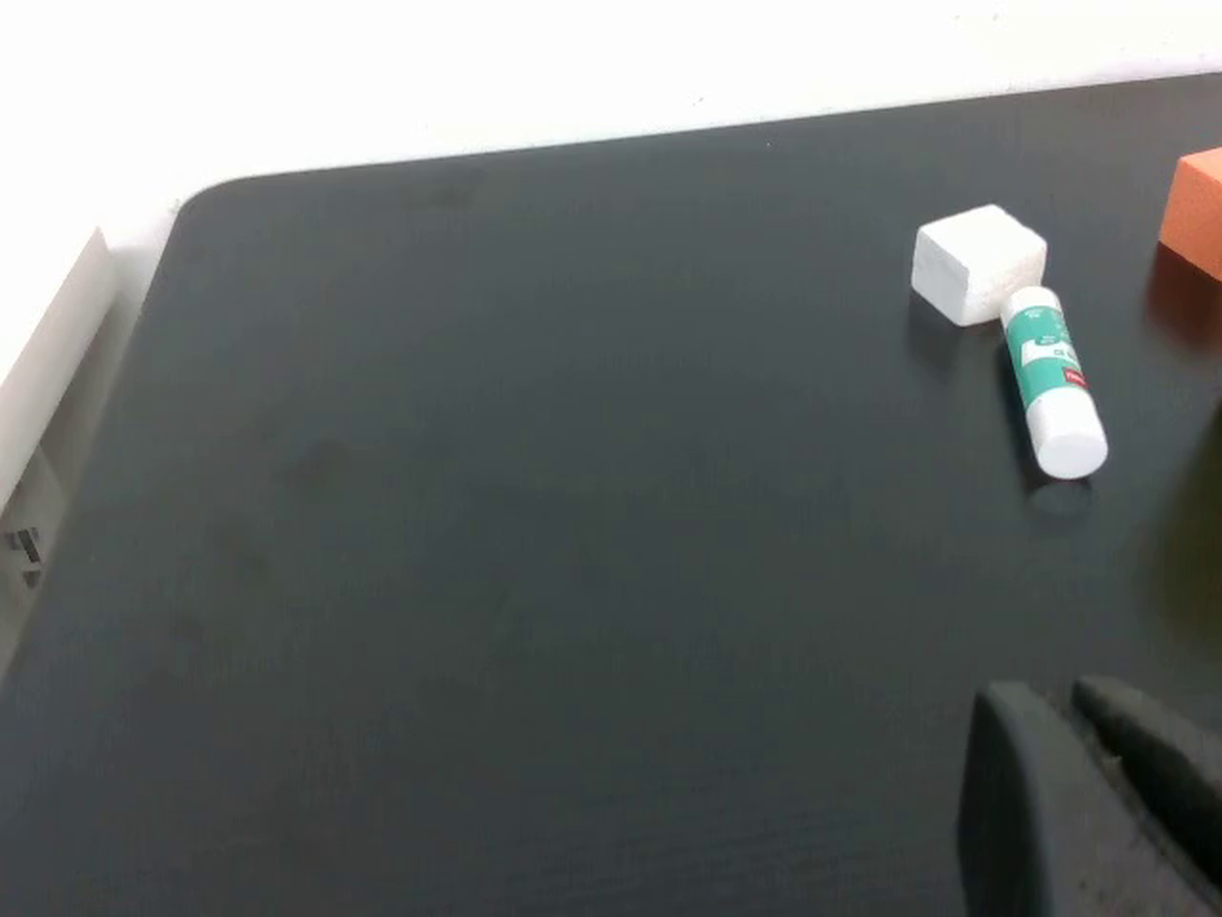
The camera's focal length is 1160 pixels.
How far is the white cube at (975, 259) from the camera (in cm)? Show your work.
True size ≈ 4.3 cm
Edge pixels: (932, 303), (1016, 220)
Size in the image = sqrt((1016 - 932)^2 + (303 - 220)^2) = 118 px
Distance = focal length * true size / size in the image = 1160 * 4.3 / 118 = 42.3 cm
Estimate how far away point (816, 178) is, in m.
0.55
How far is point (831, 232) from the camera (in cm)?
50.7
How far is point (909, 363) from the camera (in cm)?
42.4
